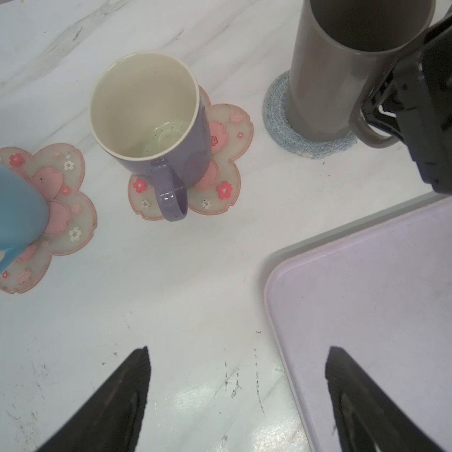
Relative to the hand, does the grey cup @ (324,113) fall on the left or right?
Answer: Going by the photo, right.
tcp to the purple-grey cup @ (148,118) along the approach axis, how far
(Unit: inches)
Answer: Something like 8.3 inches.
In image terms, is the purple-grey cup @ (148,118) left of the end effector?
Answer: Yep
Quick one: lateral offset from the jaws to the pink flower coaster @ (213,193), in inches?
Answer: 1.0 inches left, roughly.
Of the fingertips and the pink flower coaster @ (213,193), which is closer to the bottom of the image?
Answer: The fingertips are nearer the bottom of the image than the pink flower coaster @ (213,193).
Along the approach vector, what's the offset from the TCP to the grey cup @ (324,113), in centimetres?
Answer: That'd be 17.0 centimetres.
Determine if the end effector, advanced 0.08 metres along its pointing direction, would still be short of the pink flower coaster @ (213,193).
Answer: Yep
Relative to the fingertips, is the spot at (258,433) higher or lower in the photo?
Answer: In the photo, the spot at (258,433) appears lower than the fingertips.
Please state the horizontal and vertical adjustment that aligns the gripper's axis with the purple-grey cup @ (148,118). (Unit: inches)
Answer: Go 3.6 inches left and 2.3 inches up.
